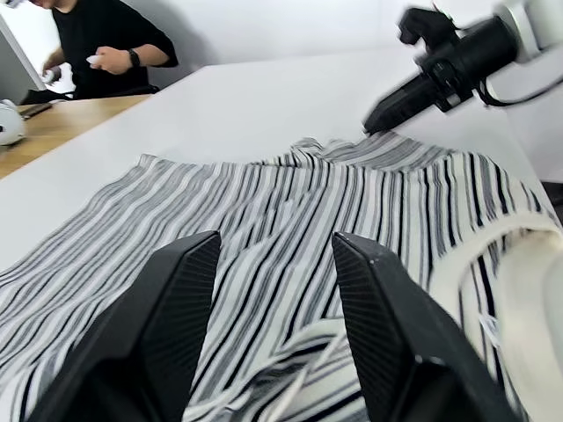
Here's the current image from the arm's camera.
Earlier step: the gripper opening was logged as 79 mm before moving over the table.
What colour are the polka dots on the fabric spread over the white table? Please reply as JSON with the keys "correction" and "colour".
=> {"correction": "The fabric has stripes, not polka dots", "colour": "dark stripes on white"}
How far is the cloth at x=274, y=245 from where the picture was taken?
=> Approximately 0.215 metres.
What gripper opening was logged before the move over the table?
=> The logged gripper opening was 79 mm.
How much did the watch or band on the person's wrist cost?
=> Can't tell from a photo.
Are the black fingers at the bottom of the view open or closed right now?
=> The gripper is open, with a wide gap between its fingers.
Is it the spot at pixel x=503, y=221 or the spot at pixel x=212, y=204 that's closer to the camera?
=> The spot at pixel x=503, y=221 is in front.
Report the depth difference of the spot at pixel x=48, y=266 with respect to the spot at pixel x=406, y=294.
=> It's 0.184 metres deeper.
